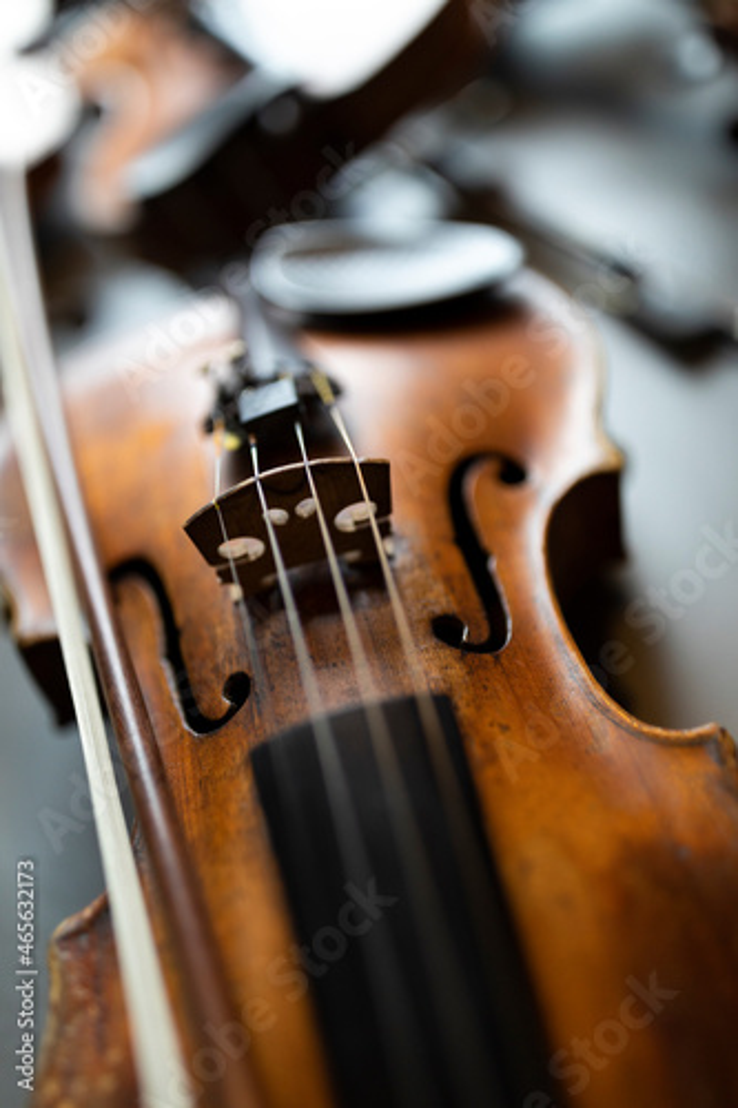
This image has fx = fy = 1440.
Operator: Please, the length of the violin bridge, in centimetres? Reply in plain English.
Robot: Taking its longest dimension, the violin bridge measures about 4.2 cm.
Operator: Say the depth of the f-hole seen at <477, 563>. Report lengths in centimetres. Reply in plain English.
Robot: The depth of the f-hole seen at <477, 563> is 30.8 cm.
